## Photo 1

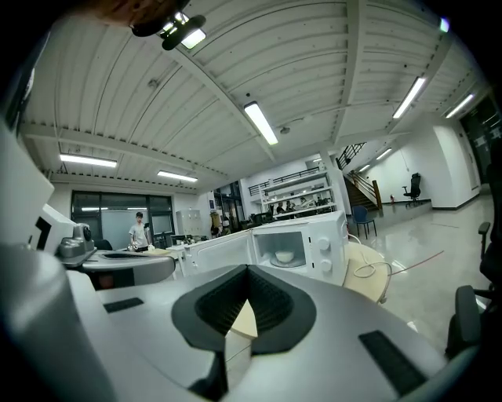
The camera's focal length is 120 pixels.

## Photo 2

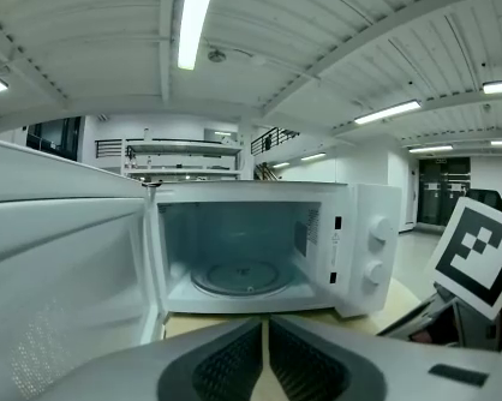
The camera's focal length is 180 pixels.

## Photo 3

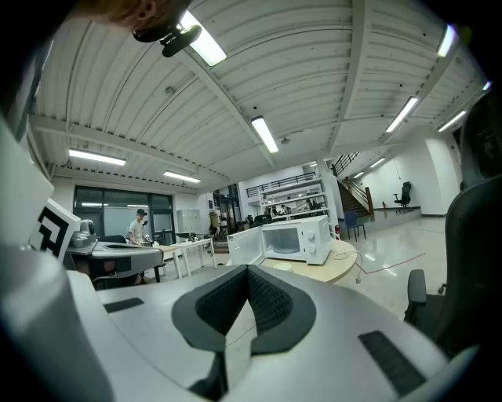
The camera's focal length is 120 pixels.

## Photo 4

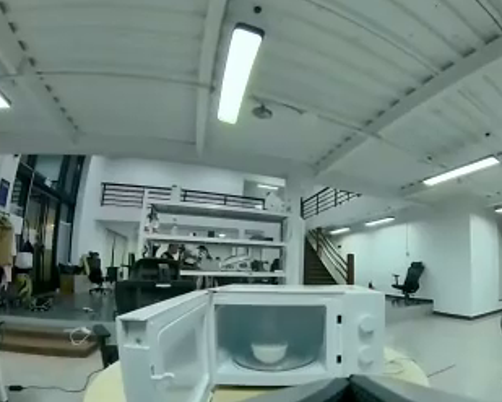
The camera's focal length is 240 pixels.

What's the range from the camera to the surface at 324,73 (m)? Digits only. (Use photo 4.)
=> 2.31
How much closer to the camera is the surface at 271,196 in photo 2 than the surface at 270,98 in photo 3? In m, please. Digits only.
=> 1.27
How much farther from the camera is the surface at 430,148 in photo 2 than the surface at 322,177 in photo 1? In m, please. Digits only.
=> 0.63
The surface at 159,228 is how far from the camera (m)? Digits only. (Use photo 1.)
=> 3.77
